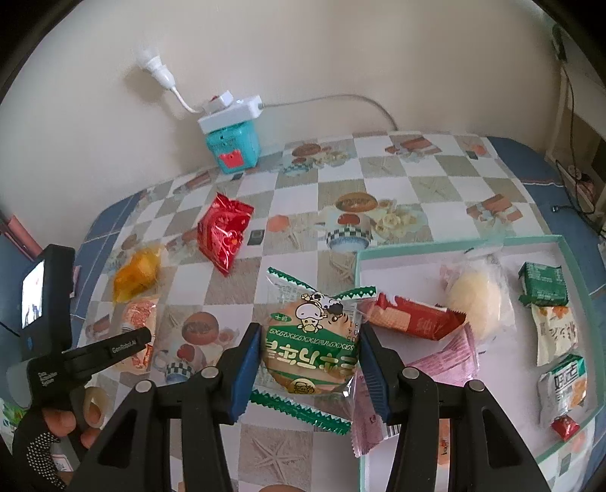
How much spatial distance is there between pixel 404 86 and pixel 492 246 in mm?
325

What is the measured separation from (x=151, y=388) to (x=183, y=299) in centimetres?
21.9

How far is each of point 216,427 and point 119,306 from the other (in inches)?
13.78

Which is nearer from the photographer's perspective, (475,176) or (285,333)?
(285,333)

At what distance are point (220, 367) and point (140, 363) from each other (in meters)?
0.197

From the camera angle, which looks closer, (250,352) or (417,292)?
(250,352)

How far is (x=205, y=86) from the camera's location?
0.300 meters

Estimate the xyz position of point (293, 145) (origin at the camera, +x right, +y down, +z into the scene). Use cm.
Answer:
(-2.6, -23.2, 40.4)

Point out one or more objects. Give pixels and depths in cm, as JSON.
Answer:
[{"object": "green-and-white wrapper", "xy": [311, 341], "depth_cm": 10.6}, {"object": "green-rimmed tray", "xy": [455, 244], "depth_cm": 19.5}]

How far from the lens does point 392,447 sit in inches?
5.26

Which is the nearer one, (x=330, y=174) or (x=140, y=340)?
(x=140, y=340)

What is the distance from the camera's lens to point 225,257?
0.859ft

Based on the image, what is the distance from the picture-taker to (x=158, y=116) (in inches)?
13.23

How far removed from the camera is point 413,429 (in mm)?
49

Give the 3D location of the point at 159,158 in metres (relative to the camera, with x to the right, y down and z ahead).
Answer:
(-0.345, -0.253, 0.421)

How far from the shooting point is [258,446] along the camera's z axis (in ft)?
0.506

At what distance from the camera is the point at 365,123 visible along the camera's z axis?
1.229 ft

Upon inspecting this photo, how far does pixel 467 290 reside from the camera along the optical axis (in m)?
0.152
